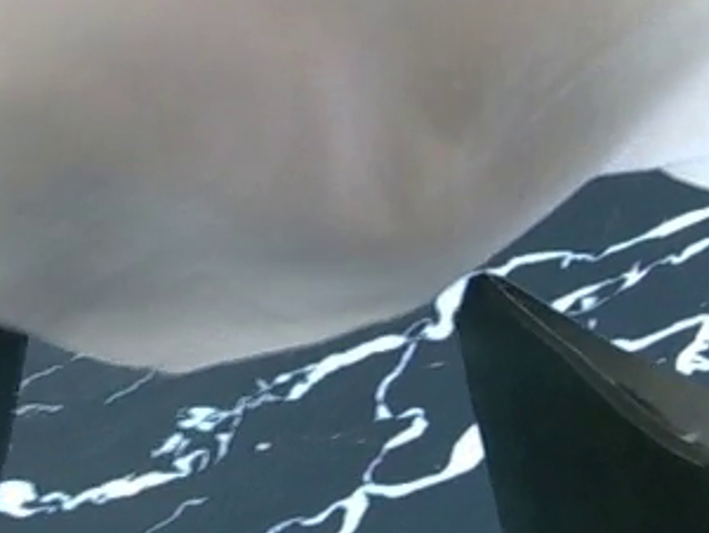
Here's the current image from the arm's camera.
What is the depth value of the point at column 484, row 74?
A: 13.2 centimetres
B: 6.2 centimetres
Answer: A
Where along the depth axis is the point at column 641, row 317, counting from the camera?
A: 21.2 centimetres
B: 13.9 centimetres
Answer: A
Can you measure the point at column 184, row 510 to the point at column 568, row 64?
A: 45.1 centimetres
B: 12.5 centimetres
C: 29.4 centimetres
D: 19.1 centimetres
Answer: B
